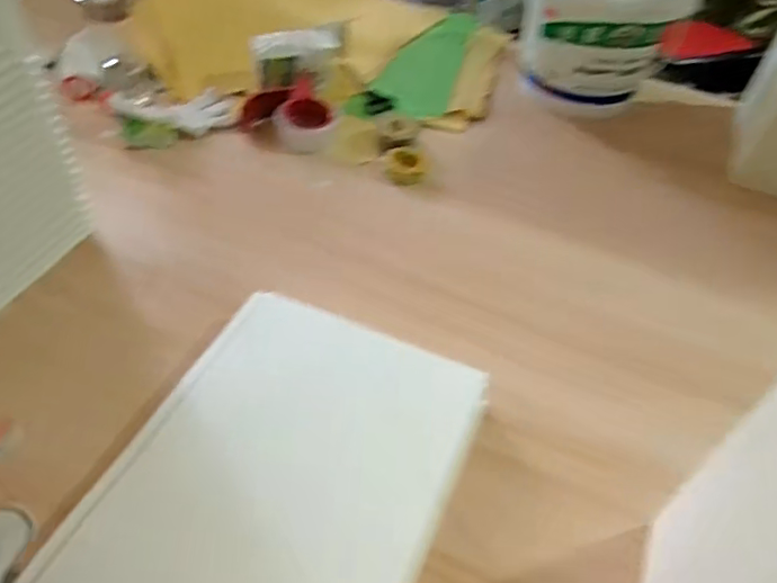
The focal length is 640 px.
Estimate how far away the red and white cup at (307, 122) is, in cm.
98.4
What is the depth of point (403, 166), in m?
0.964
